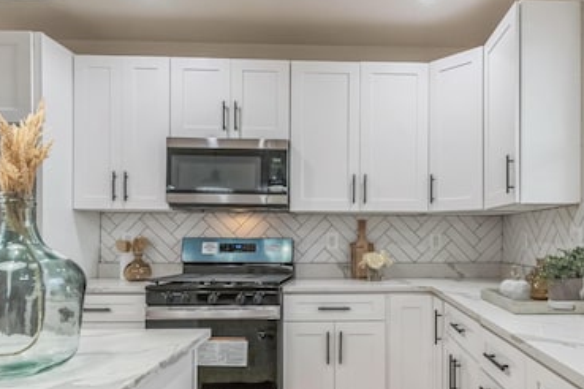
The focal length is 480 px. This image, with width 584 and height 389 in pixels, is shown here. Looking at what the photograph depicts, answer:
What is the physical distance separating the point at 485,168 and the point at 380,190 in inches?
28.3

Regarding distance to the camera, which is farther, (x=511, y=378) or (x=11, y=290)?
(x=511, y=378)

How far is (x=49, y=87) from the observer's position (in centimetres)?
318

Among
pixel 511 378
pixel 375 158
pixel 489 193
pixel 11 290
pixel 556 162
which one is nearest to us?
pixel 11 290

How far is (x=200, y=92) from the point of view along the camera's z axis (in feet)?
11.0

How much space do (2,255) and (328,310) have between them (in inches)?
80.1

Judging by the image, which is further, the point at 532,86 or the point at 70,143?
the point at 70,143

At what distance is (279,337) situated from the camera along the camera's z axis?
2801 millimetres

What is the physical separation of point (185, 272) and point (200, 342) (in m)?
2.10

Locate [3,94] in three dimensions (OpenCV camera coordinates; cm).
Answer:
(-161, -55, 315)

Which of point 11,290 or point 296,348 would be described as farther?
point 296,348

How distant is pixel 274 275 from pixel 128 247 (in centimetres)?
102

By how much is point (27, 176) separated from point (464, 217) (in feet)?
9.62

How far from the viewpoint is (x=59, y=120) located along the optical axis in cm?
327

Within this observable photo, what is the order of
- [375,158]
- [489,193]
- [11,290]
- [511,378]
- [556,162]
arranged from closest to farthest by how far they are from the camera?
[11,290] → [511,378] → [556,162] → [489,193] → [375,158]

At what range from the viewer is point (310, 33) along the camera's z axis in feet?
11.3

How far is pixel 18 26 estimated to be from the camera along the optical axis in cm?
366

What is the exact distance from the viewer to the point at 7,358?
103 centimetres

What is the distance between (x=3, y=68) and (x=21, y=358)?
2590mm

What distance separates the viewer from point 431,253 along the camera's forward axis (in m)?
3.40

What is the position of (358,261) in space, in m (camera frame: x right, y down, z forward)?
(0.48, 0.48, 3.33)

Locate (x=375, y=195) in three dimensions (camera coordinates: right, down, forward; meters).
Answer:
(0.57, 0.01, 3.18)

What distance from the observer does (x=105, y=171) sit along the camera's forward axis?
338cm
